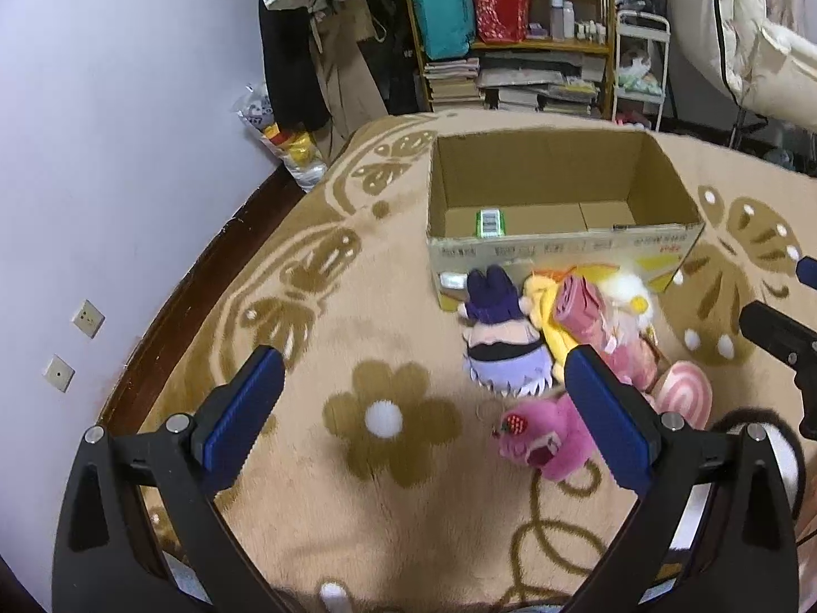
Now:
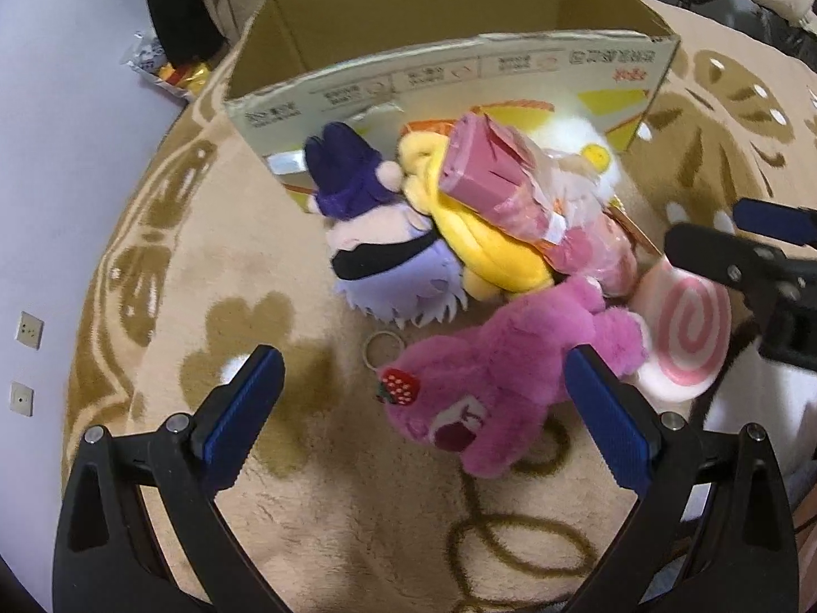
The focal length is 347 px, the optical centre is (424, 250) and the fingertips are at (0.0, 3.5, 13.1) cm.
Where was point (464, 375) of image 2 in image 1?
[553, 419]
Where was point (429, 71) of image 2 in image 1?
[556, 247]
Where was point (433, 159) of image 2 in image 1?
[546, 296]
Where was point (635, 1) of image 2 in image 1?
[681, 187]
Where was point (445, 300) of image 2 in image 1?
[538, 381]
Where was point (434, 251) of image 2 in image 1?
[540, 351]
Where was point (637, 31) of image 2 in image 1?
[677, 222]
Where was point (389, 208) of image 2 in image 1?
[518, 322]
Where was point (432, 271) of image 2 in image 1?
[537, 363]
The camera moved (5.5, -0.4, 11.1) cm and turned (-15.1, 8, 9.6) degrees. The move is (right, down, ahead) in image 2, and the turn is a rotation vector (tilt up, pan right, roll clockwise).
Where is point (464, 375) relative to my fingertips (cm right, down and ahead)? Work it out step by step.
Match in image 1: (553, 419)
Lens distortion: too large to triangulate
Estimated depth ≈ 12.8 cm
Right of the camera ≈ 1.5 cm
Down from the camera ≈ 4.8 cm
Offset = (right, down, depth) − fingertips = (1.5, 4.8, 12.8) − (0.0, 3.5, 13.1) = (1.5, 1.3, -0.3) cm
Between the fingers? maybe
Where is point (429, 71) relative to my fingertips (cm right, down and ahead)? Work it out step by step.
Match in image 1: (556, 247)
Lens distortion: too large to triangulate
Estimated depth ≈ 13.9 cm
Right of the camera ≈ 0.2 cm
Down from the camera ≈ -7.9 cm
Offset = (right, down, depth) − fingertips = (0.2, -7.9, 13.9) − (0.0, 3.5, 13.1) = (0.2, -11.4, 0.8) cm
Between the fingers? no
